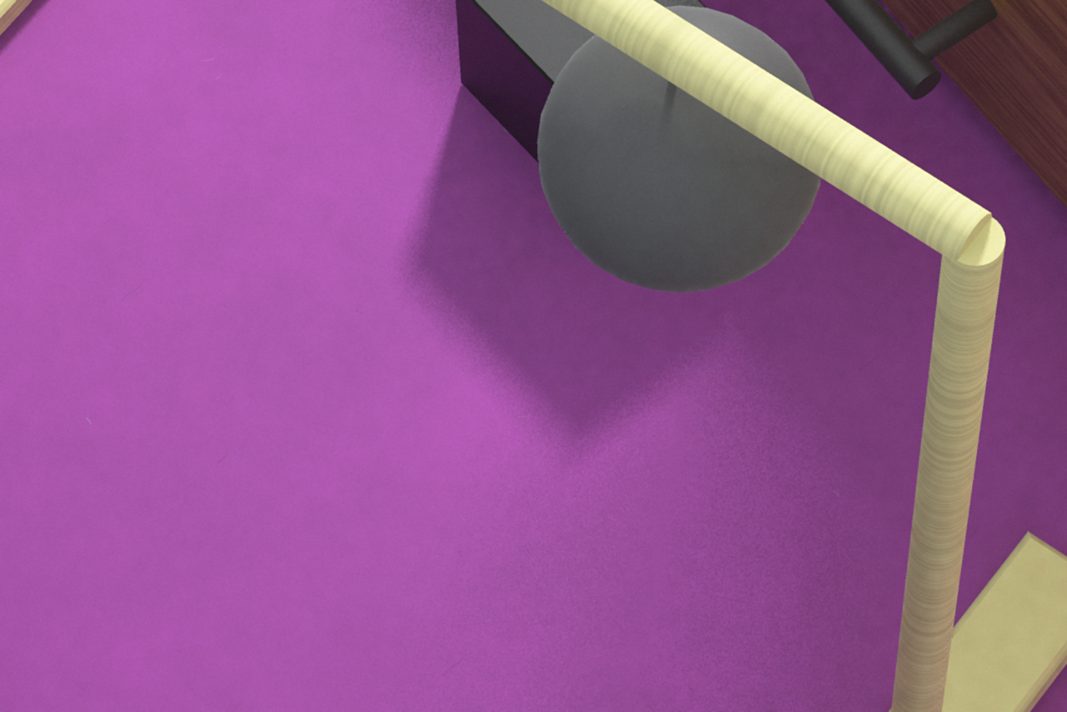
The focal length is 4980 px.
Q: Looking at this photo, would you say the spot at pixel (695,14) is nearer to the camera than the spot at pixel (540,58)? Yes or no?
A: yes
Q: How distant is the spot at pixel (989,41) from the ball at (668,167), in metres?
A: 0.32 meters
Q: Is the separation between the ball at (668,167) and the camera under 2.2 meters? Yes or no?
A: yes
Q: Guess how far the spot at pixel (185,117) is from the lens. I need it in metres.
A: 1.48 meters
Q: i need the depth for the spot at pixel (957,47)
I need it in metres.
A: 1.45 meters
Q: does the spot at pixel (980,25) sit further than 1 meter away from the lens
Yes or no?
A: yes
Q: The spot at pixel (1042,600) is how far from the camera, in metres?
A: 1.39 meters
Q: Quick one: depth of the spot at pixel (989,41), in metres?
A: 1.42 meters
